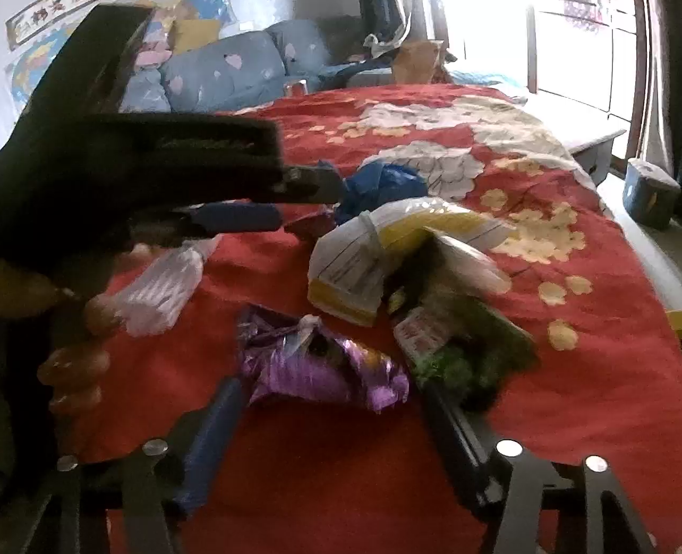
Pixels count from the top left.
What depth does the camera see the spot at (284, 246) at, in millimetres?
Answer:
Estimated at 211 mm.
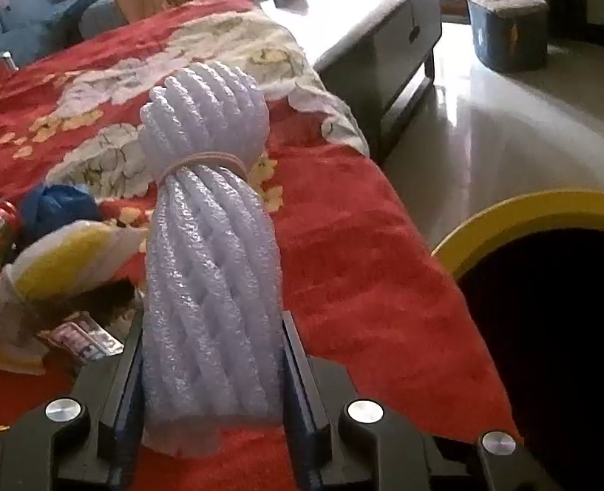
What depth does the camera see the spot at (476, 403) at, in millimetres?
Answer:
Estimated at 151 mm.
